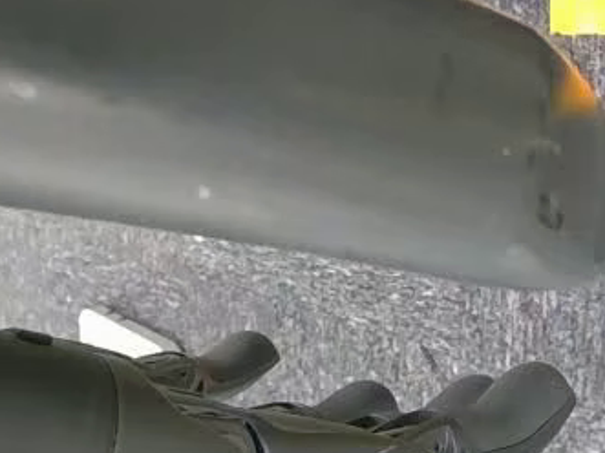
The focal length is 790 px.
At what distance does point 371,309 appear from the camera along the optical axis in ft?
2.613

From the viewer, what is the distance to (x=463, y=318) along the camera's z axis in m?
0.716

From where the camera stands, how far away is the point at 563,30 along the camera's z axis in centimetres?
59.1

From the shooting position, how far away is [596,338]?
0.617 m

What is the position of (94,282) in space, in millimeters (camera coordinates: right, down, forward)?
(-314, 83, 1226)

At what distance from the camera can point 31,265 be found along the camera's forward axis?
138.0cm

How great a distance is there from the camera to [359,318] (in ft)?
2.668

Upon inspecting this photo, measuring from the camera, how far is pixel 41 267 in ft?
4.452

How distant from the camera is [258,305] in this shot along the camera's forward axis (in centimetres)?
93.3

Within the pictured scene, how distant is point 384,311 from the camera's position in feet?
2.579
